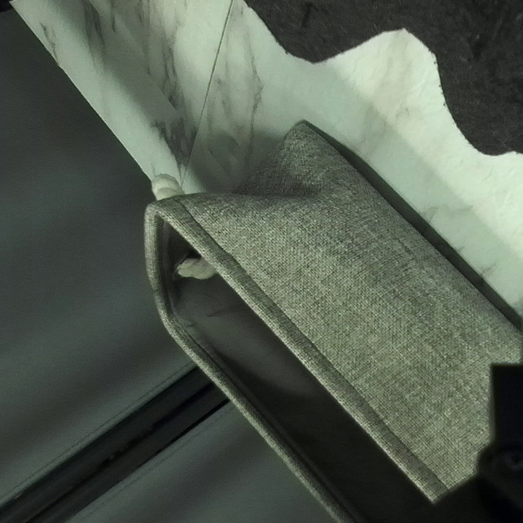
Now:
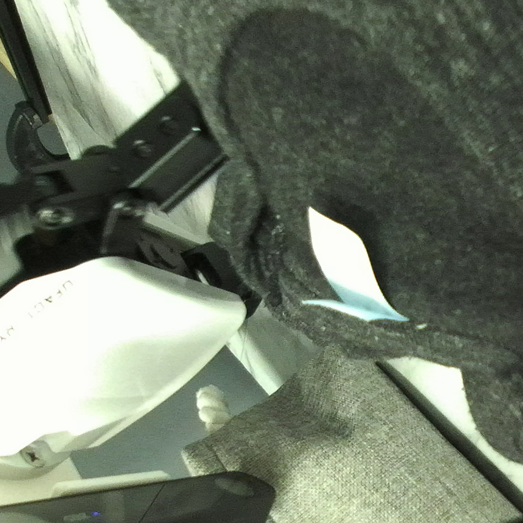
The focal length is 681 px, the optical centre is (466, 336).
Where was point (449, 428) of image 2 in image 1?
[405, 207]
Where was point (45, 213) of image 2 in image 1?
out of view
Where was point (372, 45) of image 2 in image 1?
out of view
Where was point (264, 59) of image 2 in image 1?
out of view
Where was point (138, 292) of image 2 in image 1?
out of view
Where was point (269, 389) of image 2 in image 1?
hidden
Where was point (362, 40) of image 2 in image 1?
out of view
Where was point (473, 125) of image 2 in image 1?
out of view
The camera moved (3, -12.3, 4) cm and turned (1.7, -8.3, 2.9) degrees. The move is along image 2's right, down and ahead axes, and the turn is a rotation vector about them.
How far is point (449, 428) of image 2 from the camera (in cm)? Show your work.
Match in image 1: (405, 207)
Lens distortion: small
Without the rotation = (405, 207) rotated by (-1.7, 8.3, -2.9) degrees = (498, 229)
Disparity in y = 229 - 428 = -199 px
Pixels from centre = 229 - 336 = -107 px
Depth = (focal length * move down - pixels from centre * move ahead) / disparity = (681 * (-12.3) - (-107) * 4) / (-199) = (-8376.3 - (-428)) / (-199) = -7948.3 / (-199) = 39.9 cm
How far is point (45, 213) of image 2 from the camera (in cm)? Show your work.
Match in image 1: out of view, so can't triangulate
Estimated depth: about 20.9 cm
